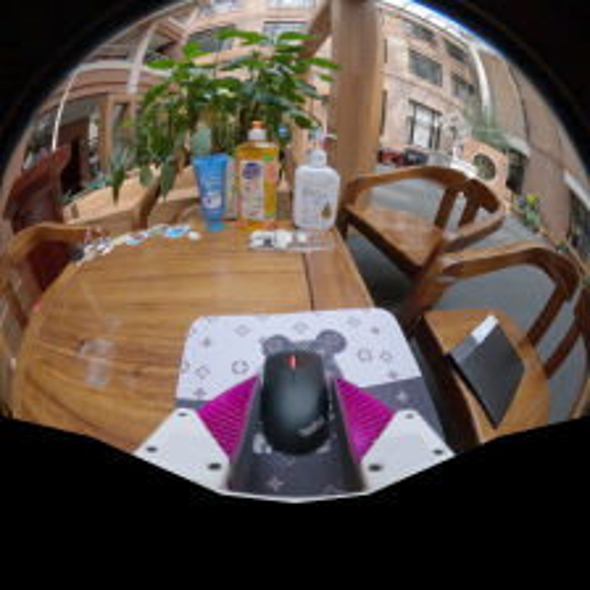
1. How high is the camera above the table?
Approximately 20.5 centimeters
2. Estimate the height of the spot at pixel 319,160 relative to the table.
Approximately 14.6 centimeters
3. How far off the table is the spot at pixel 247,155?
Approximately 15.5 centimeters
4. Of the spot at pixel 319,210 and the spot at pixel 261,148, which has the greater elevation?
The spot at pixel 261,148
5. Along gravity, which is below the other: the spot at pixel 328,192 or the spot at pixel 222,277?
The spot at pixel 222,277
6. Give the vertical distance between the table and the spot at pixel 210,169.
Approximately 13.2 centimeters
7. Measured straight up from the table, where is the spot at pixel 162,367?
Approximately 0.0 centimeters
